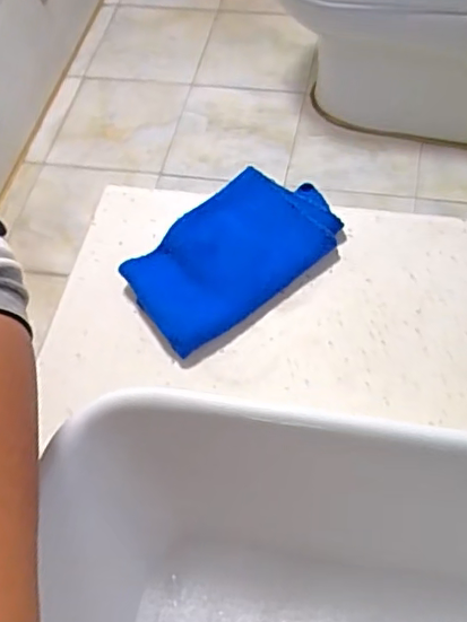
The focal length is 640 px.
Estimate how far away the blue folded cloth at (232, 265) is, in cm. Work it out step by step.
Opposite edges: (145, 318), (318, 191)
Actual size ≈ 15.6 cm
Size in pixels = √((318 − 145)² + (318 − 191)²) = 215 px
Distance = focal length × actual size ÷ size in pixels = 640 × 15.6 ÷ 215 = 46.4 cm
